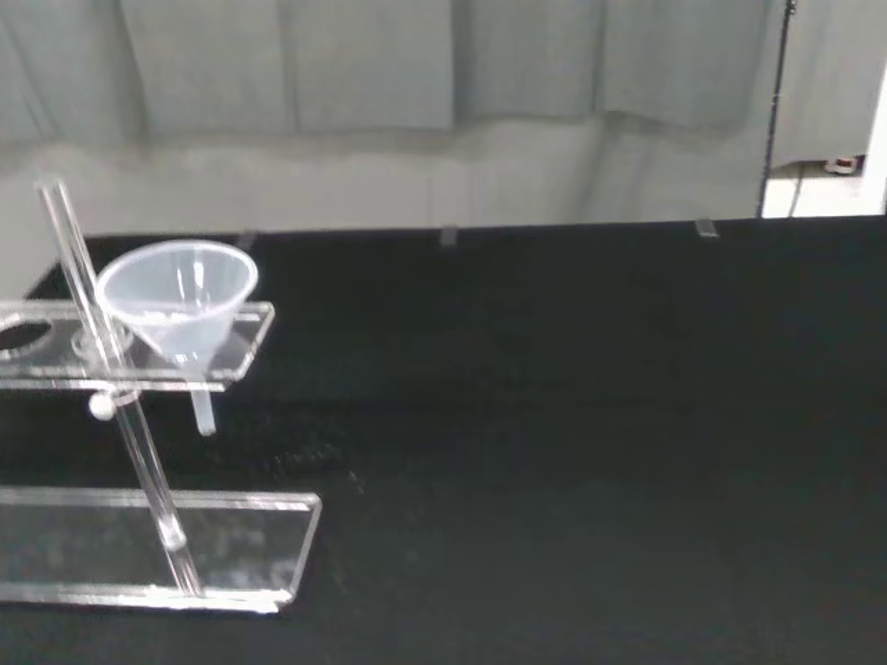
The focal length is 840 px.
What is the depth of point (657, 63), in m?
1.245
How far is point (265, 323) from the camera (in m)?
0.540
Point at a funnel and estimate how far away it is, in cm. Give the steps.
Position in the image: (176, 291)
Edge pixels: (123, 256), (230, 324)
Apparent size = √((230 − 123)² + (324 − 256)²) = 127 px
Physical size ≈ 8.0 cm
Distance from the camera = focal length × physical size ÷ apparent size = 840 × 8.0 ÷ 127 = 52.9 cm
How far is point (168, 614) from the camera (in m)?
0.577
